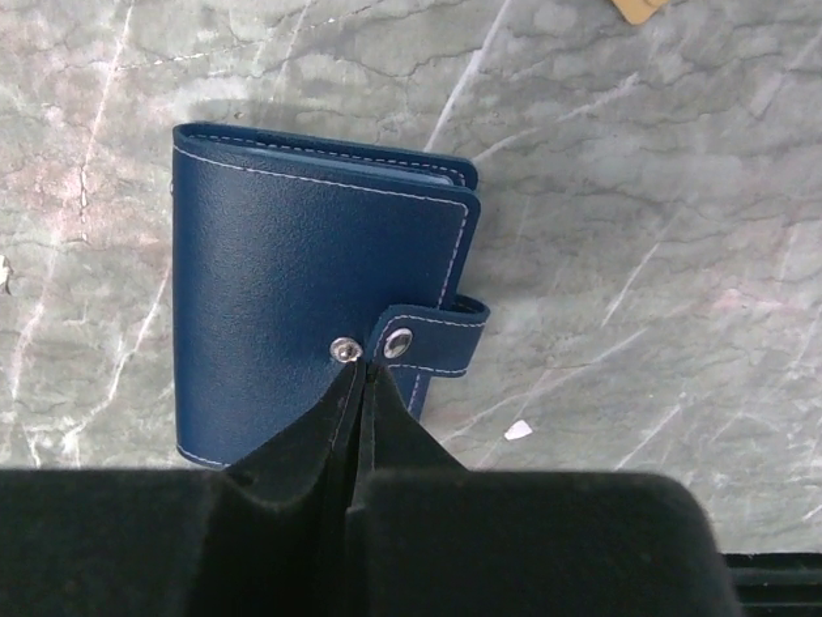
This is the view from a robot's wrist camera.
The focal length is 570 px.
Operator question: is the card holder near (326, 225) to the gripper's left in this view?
Yes.

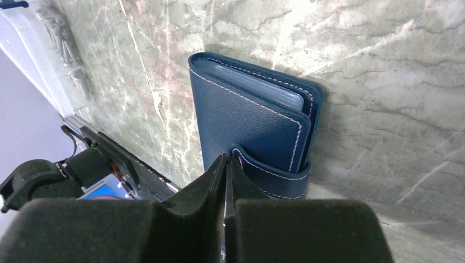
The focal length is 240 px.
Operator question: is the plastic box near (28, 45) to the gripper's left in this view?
Yes.

